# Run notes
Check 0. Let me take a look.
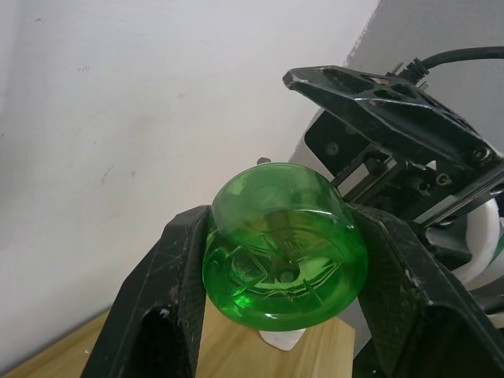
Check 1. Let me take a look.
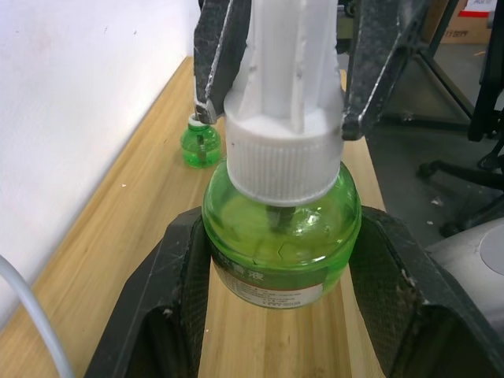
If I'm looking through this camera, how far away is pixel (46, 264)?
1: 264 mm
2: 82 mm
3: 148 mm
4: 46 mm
1

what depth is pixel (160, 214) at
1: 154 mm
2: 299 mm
2

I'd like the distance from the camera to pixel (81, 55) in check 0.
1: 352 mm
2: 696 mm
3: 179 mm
3

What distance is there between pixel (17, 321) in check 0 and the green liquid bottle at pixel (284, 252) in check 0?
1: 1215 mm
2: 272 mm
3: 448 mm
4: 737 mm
2

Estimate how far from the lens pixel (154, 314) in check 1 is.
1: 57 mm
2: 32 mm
1

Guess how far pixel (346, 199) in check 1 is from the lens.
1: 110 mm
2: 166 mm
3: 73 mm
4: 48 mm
3

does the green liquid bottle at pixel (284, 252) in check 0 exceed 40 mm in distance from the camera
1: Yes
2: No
1

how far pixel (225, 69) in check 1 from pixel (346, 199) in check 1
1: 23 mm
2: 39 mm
2

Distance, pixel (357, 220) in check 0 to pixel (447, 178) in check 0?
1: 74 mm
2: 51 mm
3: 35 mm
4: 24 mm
2

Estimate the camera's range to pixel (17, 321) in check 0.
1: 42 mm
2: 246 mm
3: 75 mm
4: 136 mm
2

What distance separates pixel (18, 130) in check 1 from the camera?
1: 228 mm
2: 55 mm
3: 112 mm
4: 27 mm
1

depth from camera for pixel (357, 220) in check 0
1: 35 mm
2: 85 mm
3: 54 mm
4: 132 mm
2

